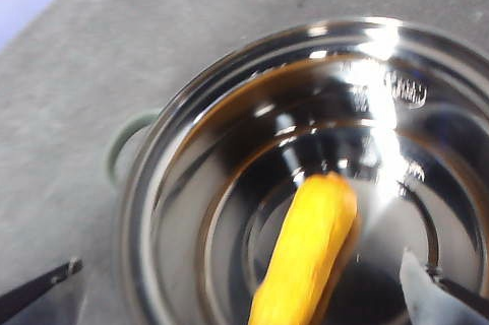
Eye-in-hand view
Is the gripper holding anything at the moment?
No, the gripper's jaws are apart with nothing held between them.
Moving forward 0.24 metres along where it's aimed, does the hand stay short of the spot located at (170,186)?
no
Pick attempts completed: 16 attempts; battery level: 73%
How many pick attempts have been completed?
16 pick attempts have been completed.
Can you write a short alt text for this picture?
A long yellow object lies in a shiny metal pot on a grey surface, seen from above between two gripper fingers.
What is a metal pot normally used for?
Cooking food
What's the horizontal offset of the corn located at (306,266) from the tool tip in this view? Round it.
right by 0.04 metres
